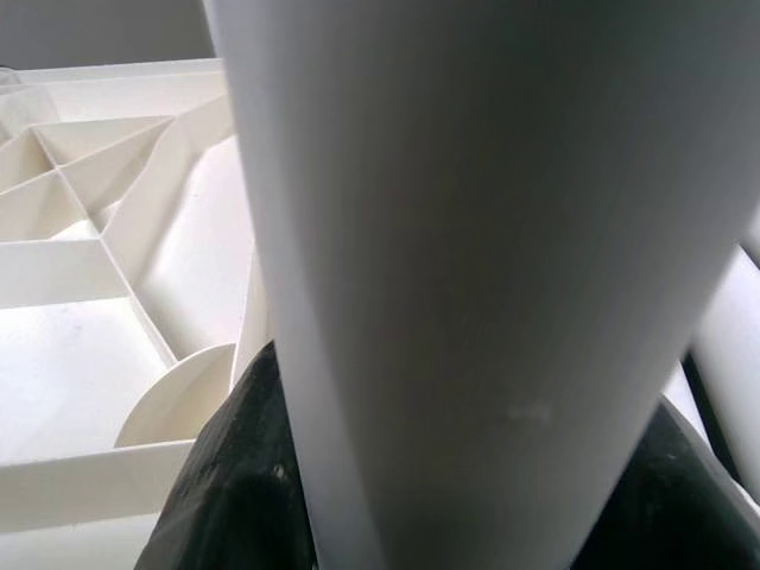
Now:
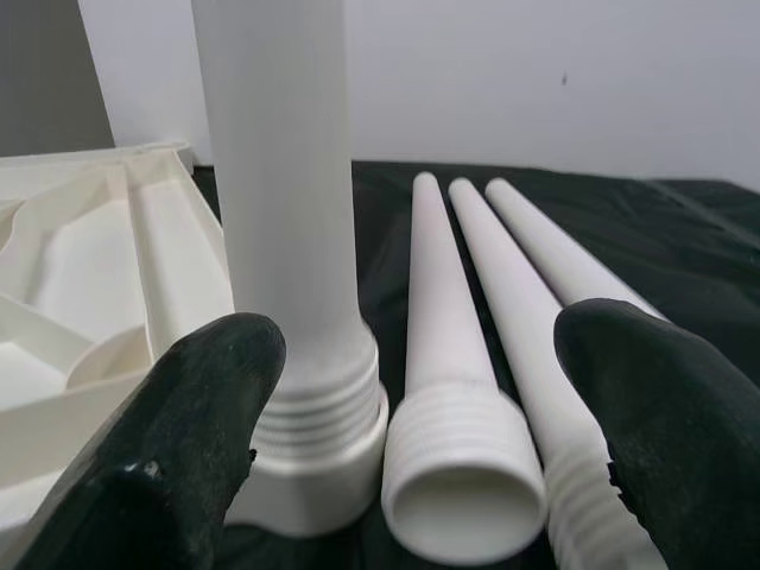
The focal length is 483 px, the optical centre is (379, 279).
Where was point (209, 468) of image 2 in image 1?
on the gripper
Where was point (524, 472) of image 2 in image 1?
out of view
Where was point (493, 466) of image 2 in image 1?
out of view
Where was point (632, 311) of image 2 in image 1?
on the gripper
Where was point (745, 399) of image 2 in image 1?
on the gripper
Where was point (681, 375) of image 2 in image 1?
on the gripper
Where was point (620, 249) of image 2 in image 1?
out of view
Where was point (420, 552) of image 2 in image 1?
out of view
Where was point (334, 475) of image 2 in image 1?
out of view
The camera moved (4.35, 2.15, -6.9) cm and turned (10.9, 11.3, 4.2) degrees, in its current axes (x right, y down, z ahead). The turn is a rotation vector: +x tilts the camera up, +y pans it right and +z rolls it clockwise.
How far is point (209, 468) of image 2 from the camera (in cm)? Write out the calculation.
Same point in image 1: it moves with the camera, so can't triangulate
Depth by eye ≈ 6.7 cm
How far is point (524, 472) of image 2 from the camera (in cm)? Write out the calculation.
Same point in image 1: out of view, so can't triangulate
Depth by eye ≈ 13.7 cm
